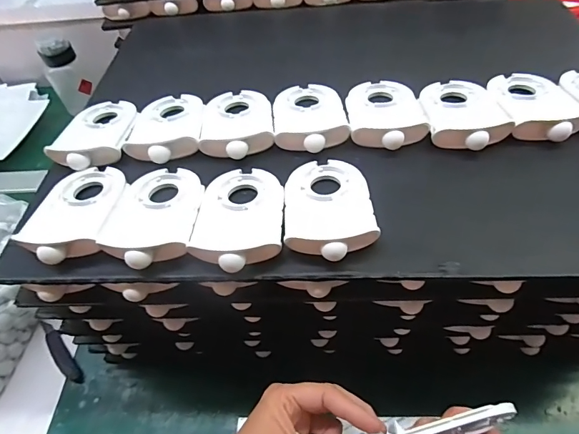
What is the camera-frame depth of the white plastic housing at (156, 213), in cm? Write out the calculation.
Edge pixels: (186, 169), (128, 266)
Physical span across the view ≈ 7.7 cm
Span in the image = sqrt((186 - 128)^2 + (266 - 169)^2) = 113 px
Focal length ≈ 400 px
Distance = focal length * physical span / span in the image = 400 * 7.7 / 113 = 27.3 cm
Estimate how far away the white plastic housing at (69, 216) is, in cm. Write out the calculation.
Edge pixels: (118, 169), (41, 262)
Physical span across the view ≈ 8.4 cm
Span in the image = sqrt((118 - 41)^2 + (262 - 169)^2) = 121 px
Distance = focal length * physical span / span in the image = 400 * 8.4 / 121 = 27.8 cm
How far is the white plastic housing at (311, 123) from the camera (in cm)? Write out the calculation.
Edge pixels: (273, 120), (347, 120)
Physical span across the view ≈ 6.0 cm
Span in the image = 347 - 273 = 74 px
Distance = focal length * physical span / span in the image = 400 * 6.0 / 74 = 32.4 cm
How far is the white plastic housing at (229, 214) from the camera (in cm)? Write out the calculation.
Edge pixels: (234, 170), (234, 273)
Physical span across the view ≈ 6.8 cm
Span in the image = 273 - 170 = 103 px
Distance = focal length * physical span / span in the image = 400 * 6.8 / 103 = 26.4 cm
